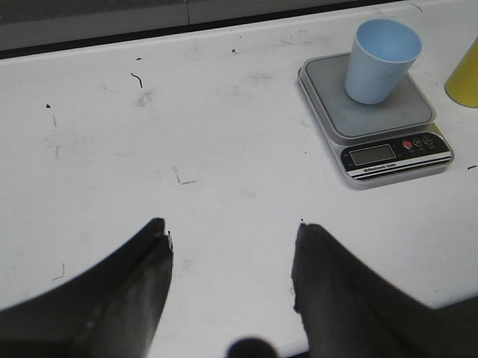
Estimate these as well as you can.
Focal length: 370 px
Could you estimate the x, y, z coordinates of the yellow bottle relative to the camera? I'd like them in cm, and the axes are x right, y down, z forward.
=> (31.5, -11.1, 52.3)
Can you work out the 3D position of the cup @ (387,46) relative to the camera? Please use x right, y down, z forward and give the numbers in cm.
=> (18.1, -14.2, 45.2)
